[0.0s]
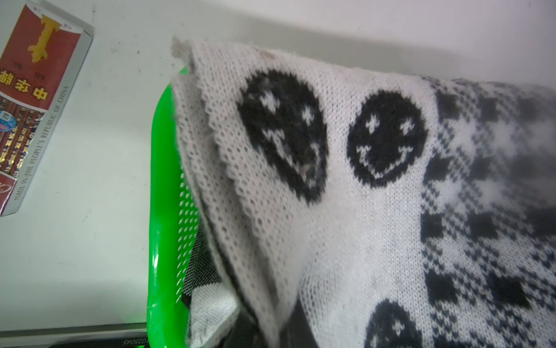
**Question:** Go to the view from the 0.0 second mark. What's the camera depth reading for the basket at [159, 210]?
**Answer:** Roughly 15.5 centimetres

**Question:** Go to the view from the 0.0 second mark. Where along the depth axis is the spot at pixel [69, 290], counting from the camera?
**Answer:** Roughly 21.9 centimetres

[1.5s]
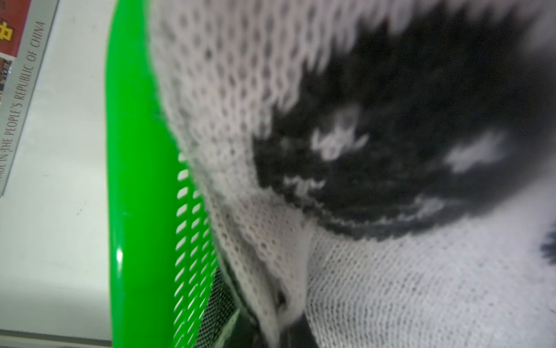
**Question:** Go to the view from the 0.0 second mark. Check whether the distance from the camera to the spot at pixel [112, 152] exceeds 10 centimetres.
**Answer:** Yes

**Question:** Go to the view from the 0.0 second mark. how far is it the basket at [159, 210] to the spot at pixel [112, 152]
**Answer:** Roughly 11.6 centimetres

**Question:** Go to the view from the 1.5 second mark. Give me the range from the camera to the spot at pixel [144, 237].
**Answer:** Roughly 7.0 centimetres

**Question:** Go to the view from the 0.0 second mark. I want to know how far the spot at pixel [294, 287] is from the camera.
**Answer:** Roughly 7.2 centimetres

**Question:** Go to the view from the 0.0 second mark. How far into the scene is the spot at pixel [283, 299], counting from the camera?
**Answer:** Roughly 6.7 centimetres

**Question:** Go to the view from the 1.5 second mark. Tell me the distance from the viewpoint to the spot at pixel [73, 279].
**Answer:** Roughly 17.2 centimetres

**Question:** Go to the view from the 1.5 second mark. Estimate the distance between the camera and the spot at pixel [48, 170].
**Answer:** Roughly 15.4 centimetres

